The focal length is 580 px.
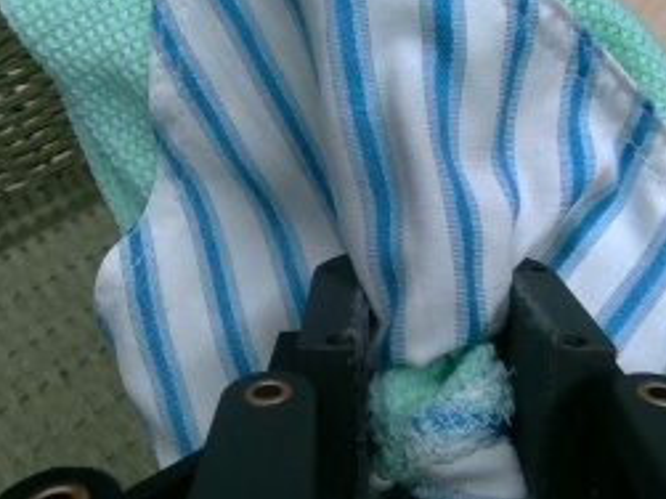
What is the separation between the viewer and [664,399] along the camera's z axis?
6.9 cm

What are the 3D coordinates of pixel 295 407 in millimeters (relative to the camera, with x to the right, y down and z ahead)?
(-4, 19, 69)

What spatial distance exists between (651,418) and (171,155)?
9.5 centimetres

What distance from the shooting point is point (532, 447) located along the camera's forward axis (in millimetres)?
79

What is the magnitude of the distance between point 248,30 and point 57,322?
0.830 ft

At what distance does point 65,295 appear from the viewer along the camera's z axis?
31.8 cm

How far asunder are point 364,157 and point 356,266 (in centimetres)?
1.8

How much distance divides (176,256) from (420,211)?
0.172ft

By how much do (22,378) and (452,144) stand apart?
0.925 feet

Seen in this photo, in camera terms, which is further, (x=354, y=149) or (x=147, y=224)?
(x=147, y=224)

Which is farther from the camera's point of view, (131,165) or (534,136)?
(131,165)

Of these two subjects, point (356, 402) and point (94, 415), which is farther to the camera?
point (94, 415)

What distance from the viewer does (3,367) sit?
301 millimetres

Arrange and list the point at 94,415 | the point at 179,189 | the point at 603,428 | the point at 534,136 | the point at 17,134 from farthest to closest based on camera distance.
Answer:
the point at 17,134 → the point at 94,415 → the point at 179,189 → the point at 534,136 → the point at 603,428

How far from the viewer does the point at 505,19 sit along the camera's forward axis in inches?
3.65

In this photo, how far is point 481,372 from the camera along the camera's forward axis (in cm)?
8.8

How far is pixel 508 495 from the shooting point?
8.5 centimetres

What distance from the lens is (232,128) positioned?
0.112 m

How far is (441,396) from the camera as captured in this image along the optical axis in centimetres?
8.7

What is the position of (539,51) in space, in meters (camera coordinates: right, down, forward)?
(0.035, -0.033, 0.096)

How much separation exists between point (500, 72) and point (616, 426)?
0.188 feet

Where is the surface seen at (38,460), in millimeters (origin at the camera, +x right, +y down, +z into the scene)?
(-138, 100, 279)

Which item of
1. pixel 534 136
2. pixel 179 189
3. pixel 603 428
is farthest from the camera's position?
pixel 179 189
